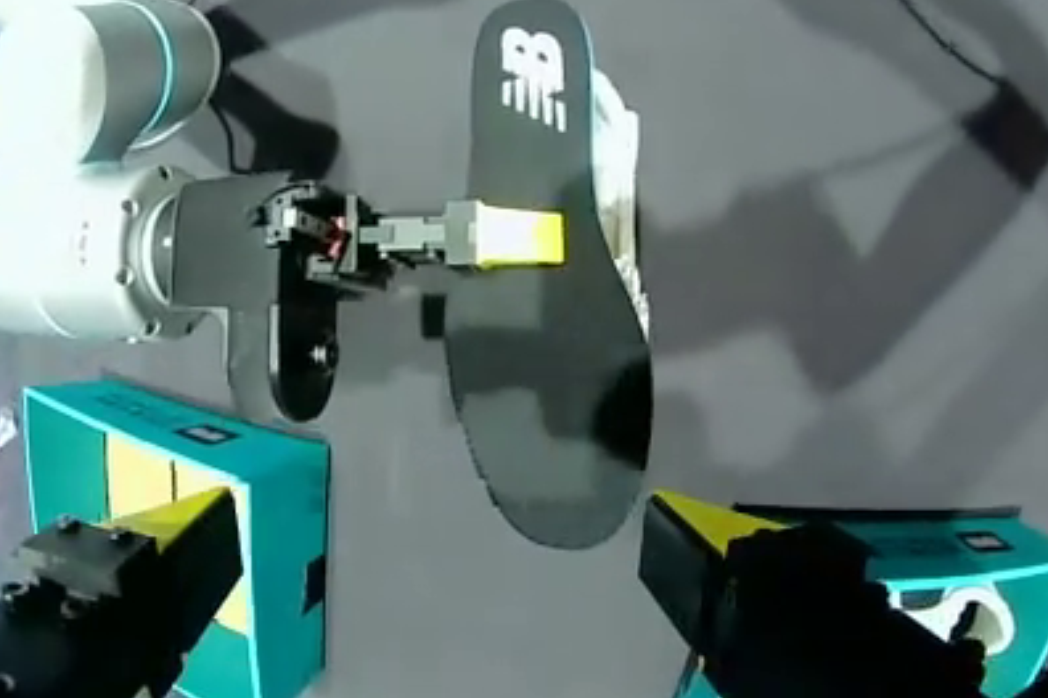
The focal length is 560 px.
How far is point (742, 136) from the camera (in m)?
0.444
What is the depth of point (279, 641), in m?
0.450
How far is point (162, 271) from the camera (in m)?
0.246
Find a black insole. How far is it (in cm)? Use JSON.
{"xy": [546, 342], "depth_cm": 23.9}
